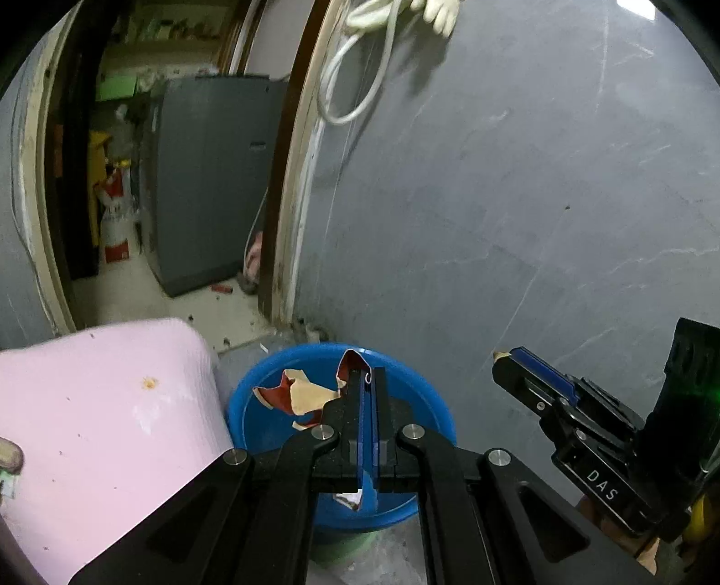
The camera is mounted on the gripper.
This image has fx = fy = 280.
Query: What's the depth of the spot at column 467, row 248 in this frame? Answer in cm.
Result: Somewhere near 55.8 centimetres.
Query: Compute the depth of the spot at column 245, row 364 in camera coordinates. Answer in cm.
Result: Close to 82.1 centimetres.
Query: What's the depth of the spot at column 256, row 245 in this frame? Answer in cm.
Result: Close to 108.1 centimetres.
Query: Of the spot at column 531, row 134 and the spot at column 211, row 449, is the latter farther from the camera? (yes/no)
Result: No.
